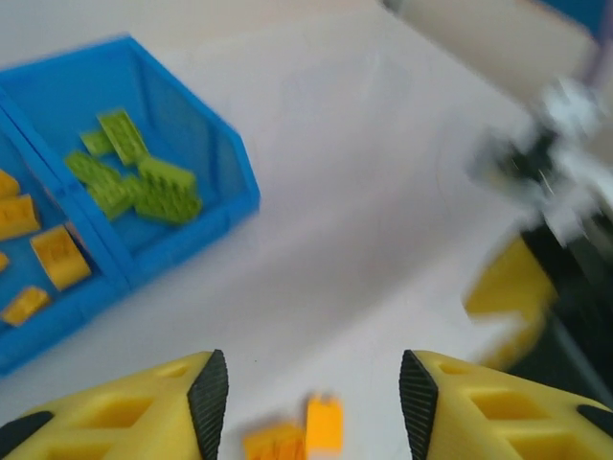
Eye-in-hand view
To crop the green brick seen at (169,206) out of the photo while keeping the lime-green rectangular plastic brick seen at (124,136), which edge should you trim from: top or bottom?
Bottom.

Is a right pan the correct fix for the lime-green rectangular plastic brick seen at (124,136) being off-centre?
No.

